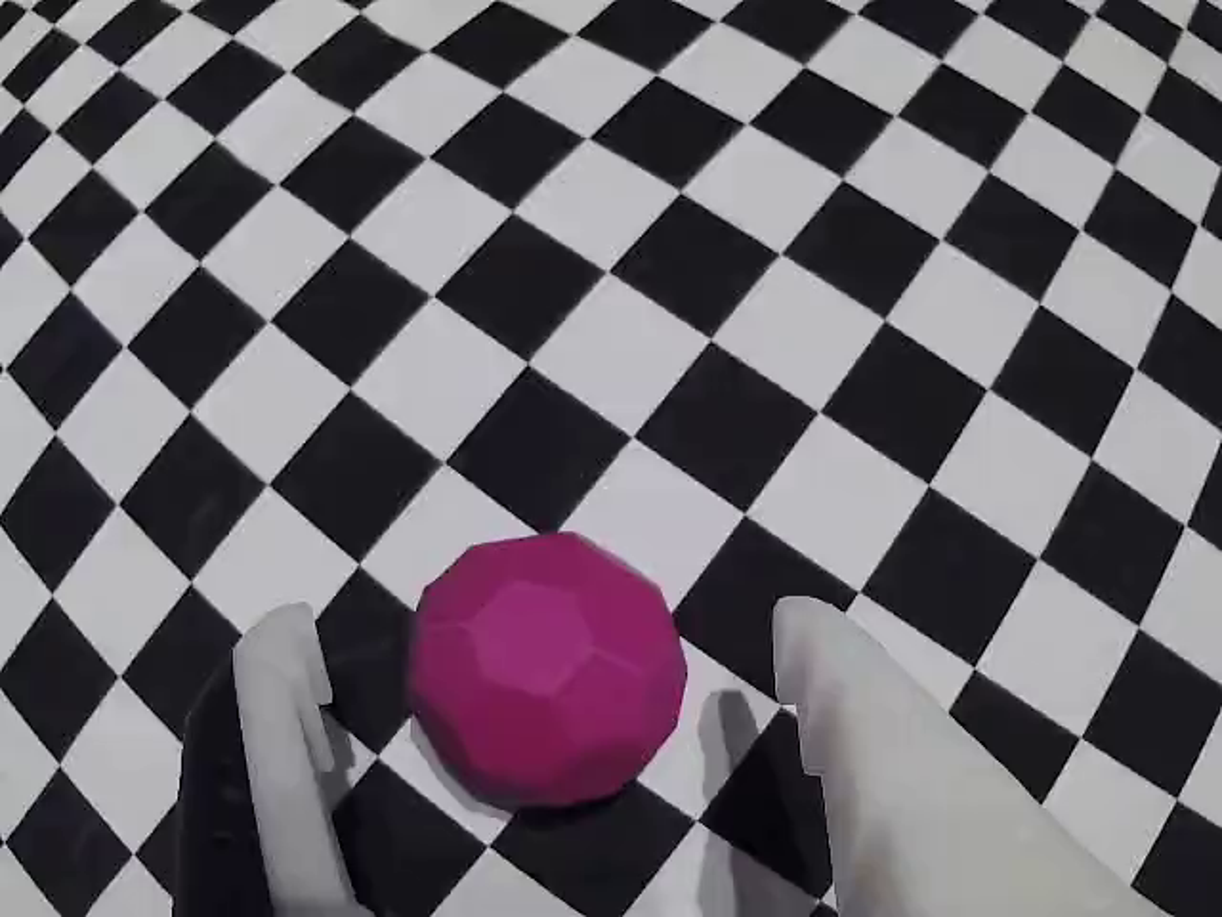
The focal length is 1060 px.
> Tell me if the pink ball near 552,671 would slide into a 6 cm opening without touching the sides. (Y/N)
Y
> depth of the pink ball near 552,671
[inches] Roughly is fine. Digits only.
4
